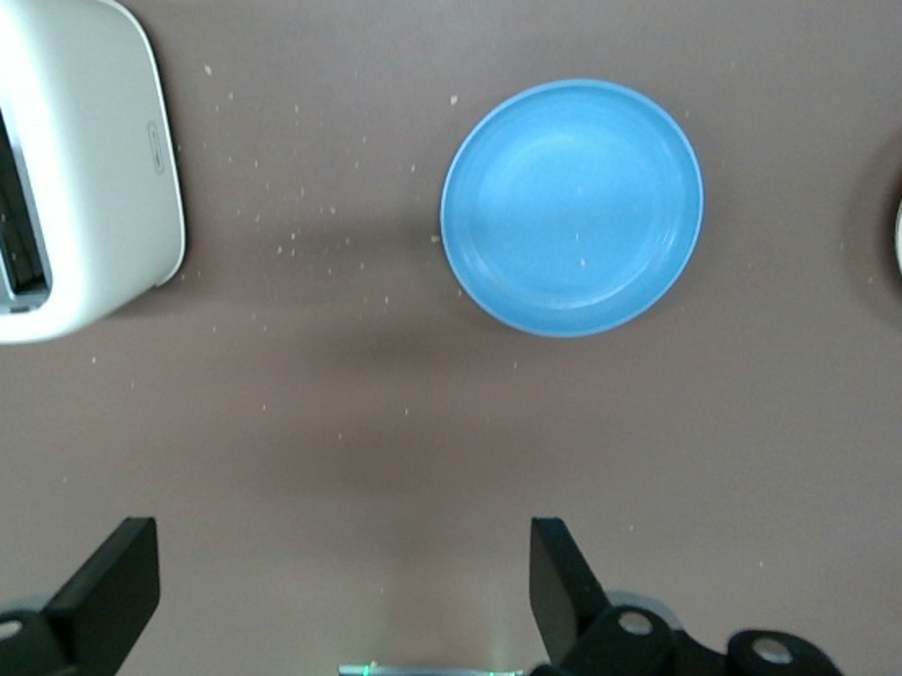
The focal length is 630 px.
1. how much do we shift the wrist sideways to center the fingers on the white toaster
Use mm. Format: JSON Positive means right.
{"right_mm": -176}
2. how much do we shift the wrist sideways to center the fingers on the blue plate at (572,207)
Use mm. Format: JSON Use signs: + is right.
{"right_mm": 157}
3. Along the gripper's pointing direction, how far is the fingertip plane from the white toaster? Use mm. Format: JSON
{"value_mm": 240}
